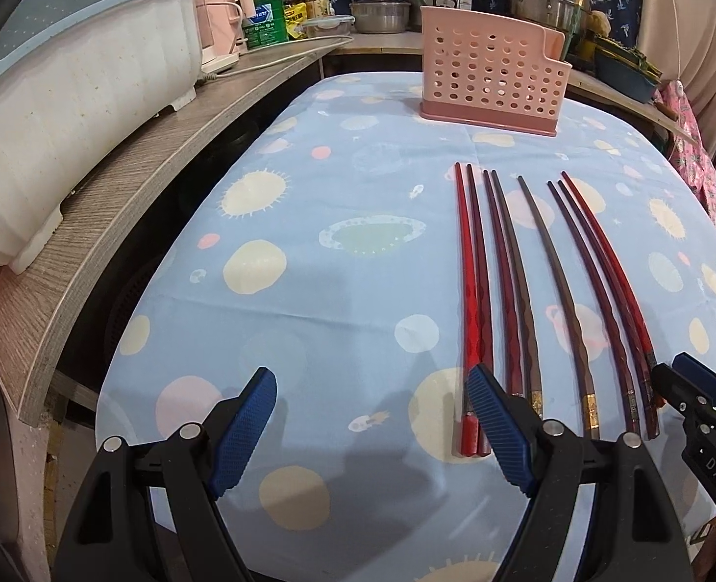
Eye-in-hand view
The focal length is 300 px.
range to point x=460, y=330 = 162 mm
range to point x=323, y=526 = 108 mm
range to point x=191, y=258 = 215 mm
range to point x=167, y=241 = 528 mm
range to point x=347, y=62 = 550 mm
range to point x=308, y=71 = 503 mm
